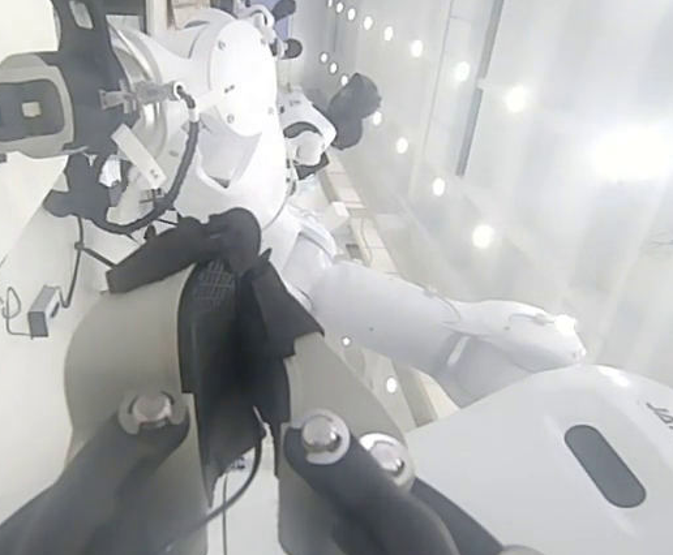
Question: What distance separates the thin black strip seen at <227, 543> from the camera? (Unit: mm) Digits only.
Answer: 389

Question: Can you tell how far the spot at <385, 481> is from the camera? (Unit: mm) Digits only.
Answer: 85

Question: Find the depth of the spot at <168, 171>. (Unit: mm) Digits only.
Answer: 355

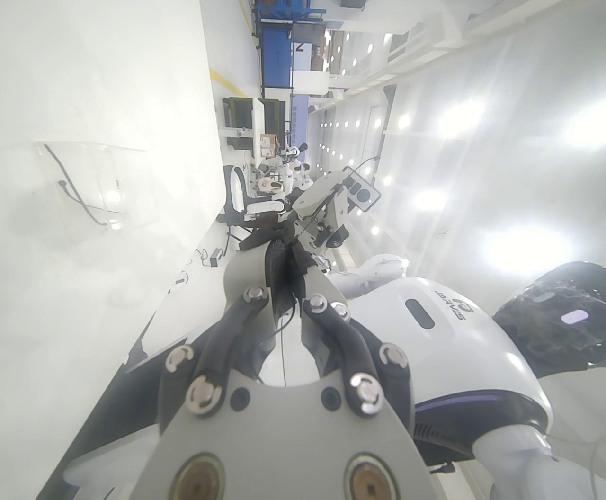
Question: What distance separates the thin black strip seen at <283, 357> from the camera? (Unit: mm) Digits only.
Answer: 382

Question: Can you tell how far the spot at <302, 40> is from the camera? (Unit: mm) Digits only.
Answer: 4618

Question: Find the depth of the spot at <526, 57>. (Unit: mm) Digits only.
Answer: 3070

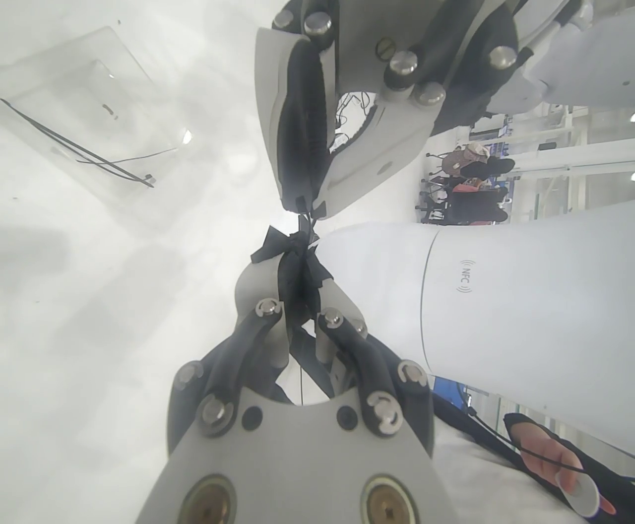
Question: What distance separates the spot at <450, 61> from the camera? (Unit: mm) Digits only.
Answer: 71

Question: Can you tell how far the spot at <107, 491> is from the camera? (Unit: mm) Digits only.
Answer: 228

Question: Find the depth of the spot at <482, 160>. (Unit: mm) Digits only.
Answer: 2974

